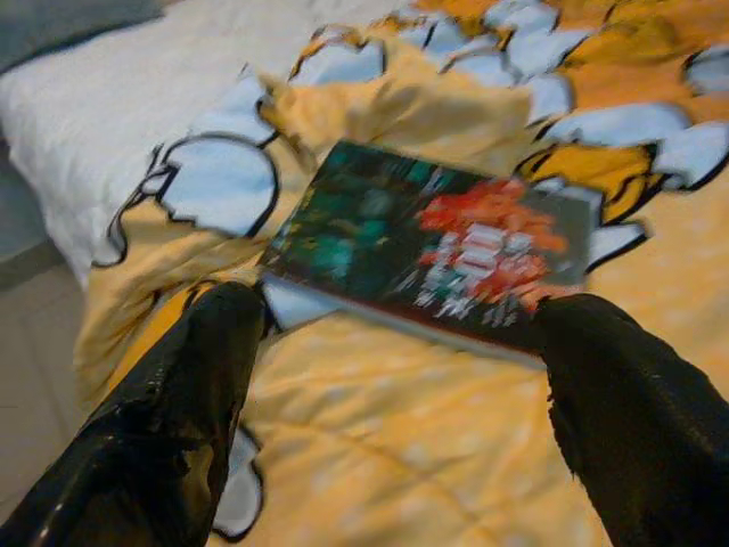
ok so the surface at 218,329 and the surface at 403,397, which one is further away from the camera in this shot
the surface at 403,397

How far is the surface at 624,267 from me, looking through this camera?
277 mm

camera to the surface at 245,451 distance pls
265 mm

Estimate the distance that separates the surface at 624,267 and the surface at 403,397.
155 mm

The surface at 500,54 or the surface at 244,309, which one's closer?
the surface at 244,309

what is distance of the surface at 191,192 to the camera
343 mm

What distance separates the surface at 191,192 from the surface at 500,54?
383 mm

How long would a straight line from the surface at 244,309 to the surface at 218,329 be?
13 mm

